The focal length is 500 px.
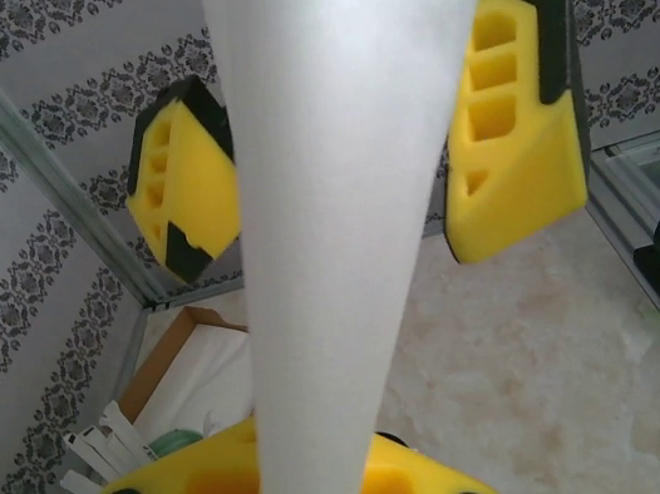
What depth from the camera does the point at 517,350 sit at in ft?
1.879

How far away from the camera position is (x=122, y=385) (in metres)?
0.759

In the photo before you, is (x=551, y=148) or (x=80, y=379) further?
(x=80, y=379)

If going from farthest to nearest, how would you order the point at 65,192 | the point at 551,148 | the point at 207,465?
the point at 65,192 → the point at 551,148 → the point at 207,465

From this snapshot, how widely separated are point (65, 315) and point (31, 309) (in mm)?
64

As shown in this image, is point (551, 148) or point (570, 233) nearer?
point (551, 148)

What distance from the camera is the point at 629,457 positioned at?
459 millimetres

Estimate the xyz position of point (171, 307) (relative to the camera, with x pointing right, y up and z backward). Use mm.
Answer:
(-284, -109, -864)

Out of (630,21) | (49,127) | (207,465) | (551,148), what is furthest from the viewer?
(49,127)

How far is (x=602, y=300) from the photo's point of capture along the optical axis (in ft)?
1.917

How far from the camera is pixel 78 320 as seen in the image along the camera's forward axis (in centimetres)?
73.2

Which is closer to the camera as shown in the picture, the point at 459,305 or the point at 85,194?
the point at 459,305

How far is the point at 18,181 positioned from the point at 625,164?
2.873ft

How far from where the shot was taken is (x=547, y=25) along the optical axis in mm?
113

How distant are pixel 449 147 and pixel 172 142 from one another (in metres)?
0.100

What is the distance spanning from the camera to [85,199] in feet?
2.546

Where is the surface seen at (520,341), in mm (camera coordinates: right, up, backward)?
(218, -110, -580)

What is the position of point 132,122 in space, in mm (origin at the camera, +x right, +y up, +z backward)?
(-287, 181, -700)

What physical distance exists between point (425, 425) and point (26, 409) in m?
0.496

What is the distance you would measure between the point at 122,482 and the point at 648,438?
532mm

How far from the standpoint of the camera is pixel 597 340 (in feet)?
1.808

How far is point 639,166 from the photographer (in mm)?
716

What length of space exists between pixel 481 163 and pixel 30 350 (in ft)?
2.279
